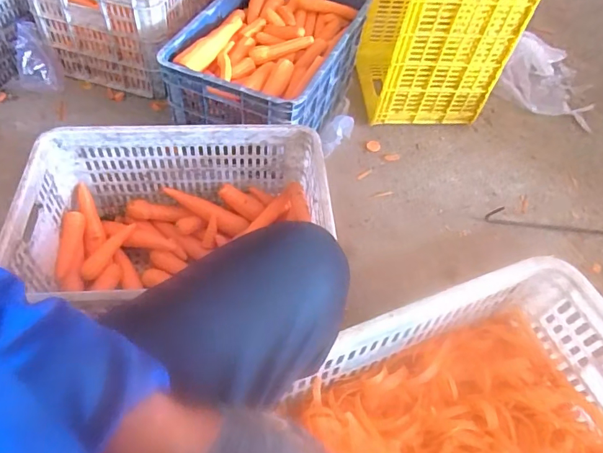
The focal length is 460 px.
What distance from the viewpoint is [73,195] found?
92.5 cm

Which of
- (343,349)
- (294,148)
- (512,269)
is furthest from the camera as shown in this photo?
(294,148)

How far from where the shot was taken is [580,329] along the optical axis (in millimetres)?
722

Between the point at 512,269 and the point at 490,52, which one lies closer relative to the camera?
the point at 512,269

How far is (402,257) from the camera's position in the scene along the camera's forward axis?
1.077 m

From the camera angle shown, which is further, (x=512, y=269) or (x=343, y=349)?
(x=512, y=269)

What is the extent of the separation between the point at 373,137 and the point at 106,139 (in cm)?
72.8

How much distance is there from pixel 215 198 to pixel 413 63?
1.981 feet

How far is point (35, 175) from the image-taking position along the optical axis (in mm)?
782

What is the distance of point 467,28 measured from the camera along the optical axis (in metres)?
1.097

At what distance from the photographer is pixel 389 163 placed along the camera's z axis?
1.251m

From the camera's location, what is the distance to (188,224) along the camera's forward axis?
0.977 metres

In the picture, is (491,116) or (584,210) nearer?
(584,210)

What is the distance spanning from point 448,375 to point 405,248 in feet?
1.345

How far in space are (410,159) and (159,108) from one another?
717mm

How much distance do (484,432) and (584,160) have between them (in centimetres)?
98.1

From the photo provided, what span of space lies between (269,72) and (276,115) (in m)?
0.177

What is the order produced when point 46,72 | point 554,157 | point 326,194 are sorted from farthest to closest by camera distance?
1. point 554,157
2. point 46,72
3. point 326,194

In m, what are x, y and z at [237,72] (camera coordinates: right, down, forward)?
(-0.158, -0.380, 1.101)

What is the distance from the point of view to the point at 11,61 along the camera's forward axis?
4.078ft

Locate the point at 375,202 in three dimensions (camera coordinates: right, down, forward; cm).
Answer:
(18.2, -6.4, 116.8)

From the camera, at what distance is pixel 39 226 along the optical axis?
31.94 inches

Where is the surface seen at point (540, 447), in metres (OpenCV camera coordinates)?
(0.325, 0.301, 0.683)
